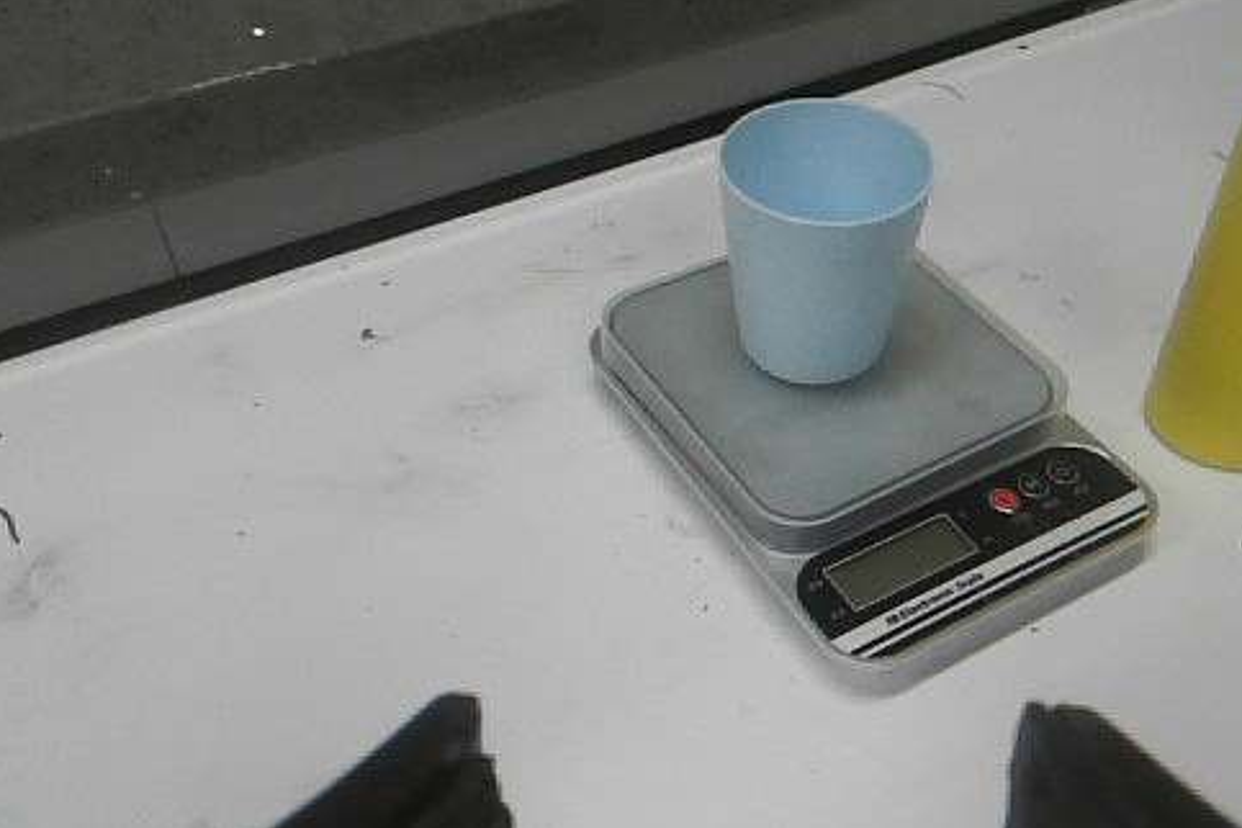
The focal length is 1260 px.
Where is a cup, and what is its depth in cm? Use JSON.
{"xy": [824, 176], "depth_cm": 46.4}
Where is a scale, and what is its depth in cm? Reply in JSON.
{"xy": [927, 502], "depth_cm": 45.9}
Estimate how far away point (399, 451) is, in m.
0.495
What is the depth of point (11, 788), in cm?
39.1
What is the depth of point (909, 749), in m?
0.414
